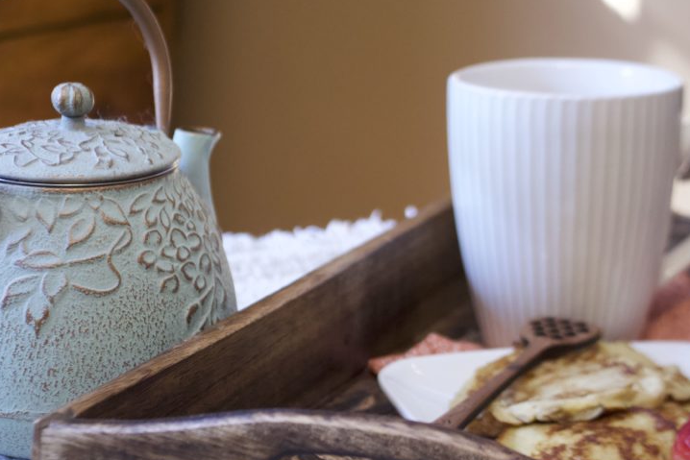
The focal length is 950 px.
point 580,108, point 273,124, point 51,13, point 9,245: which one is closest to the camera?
point 9,245

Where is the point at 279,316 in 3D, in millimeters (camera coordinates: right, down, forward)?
(-34, 44, 488)

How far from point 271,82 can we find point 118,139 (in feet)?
3.29

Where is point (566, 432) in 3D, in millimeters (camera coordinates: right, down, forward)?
(112, 102, 490)

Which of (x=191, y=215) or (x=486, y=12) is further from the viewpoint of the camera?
(x=486, y=12)

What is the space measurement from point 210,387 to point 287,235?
1.14ft

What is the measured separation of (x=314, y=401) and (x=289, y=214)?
0.95 metres

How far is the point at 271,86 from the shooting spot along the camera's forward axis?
144cm

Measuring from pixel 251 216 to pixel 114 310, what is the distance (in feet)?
3.62

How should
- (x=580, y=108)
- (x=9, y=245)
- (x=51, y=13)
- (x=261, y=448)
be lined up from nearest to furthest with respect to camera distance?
(x=261, y=448) → (x=9, y=245) → (x=580, y=108) → (x=51, y=13)

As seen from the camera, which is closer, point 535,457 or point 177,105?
point 535,457

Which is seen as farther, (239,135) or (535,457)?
(239,135)

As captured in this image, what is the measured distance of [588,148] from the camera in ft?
1.88

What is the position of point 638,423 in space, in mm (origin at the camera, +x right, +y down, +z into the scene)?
(151, 100, 500)

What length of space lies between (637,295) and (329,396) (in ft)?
0.73

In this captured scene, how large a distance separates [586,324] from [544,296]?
34 millimetres

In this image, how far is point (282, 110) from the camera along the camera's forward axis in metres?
1.44

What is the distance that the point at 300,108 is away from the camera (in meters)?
1.43

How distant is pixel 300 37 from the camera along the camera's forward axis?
139 centimetres

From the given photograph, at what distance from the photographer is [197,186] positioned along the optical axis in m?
0.52

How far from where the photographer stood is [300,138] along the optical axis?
1439 mm

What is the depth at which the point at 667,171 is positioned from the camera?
0.60 metres

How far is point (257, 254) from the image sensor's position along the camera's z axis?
74 cm
